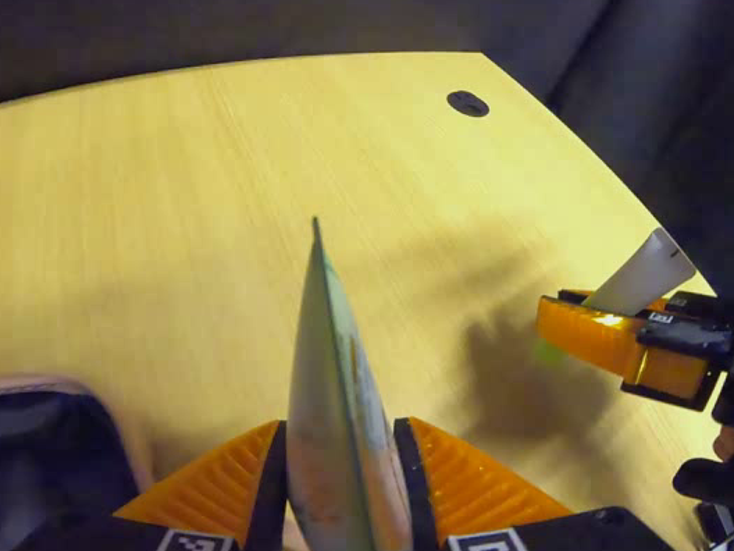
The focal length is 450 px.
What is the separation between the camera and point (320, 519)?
0.10 metres

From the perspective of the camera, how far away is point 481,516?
0.276 feet

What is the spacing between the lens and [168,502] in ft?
0.28

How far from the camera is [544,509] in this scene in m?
0.08

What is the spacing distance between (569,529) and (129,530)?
0.291ft

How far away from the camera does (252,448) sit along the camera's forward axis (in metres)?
0.12

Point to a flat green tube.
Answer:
(338, 438)

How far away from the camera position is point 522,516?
3.23 inches

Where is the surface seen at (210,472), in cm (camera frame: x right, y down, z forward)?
(-4.1, 6.3, 10.6)

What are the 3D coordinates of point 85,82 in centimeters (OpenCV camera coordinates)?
(-30.7, -22.9, 36.9)

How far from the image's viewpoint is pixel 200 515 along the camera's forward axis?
84mm

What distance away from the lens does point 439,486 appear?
10.0cm

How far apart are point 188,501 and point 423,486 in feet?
0.19
